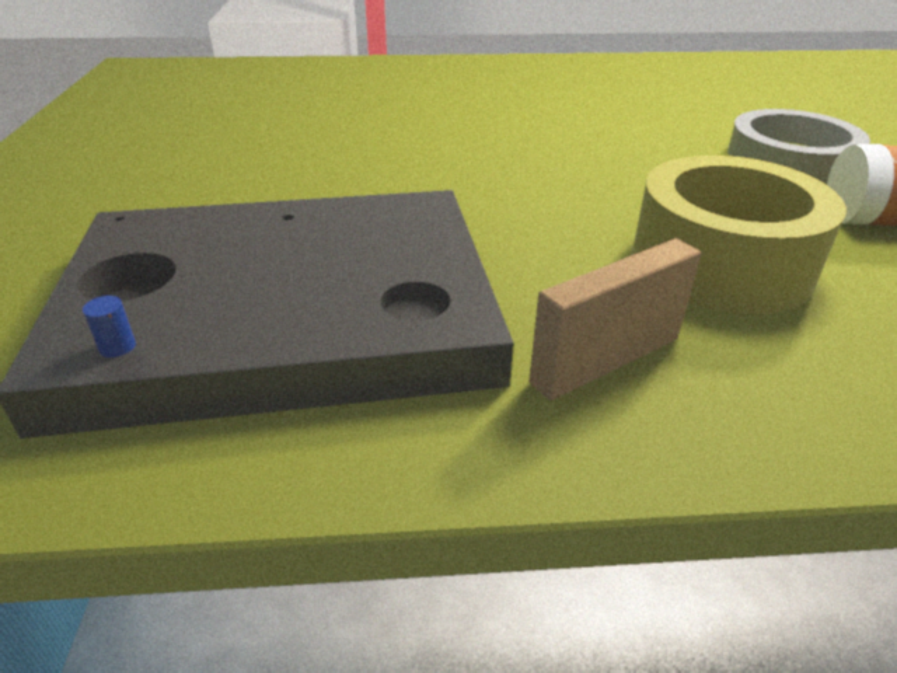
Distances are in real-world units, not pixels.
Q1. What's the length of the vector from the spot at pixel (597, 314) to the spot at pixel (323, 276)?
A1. Approximately 14.2 centimeters

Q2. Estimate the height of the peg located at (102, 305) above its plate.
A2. Approximately 2.2 centimeters

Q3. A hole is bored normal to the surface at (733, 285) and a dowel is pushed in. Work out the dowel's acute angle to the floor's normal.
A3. Approximately 90 deg

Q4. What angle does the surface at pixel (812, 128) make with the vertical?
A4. Approximately 0 deg

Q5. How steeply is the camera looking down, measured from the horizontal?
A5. Approximately 37 deg

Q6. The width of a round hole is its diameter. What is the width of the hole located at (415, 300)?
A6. Approximately 3.5 centimeters

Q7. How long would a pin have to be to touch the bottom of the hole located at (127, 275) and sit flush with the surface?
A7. Approximately 2.0 centimeters

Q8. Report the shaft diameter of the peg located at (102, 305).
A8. Approximately 1.5 centimeters

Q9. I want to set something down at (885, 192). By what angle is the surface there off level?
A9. Approximately 77 deg

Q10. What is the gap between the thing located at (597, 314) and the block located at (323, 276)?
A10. Approximately 0.9 centimeters

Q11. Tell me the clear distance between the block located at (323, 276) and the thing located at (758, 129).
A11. Approximately 25.4 centimeters

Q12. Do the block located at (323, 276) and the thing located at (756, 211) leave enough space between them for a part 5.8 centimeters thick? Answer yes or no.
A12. Yes

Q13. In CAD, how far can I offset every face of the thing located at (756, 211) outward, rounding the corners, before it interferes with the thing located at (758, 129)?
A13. Approximately 10.0 centimeters

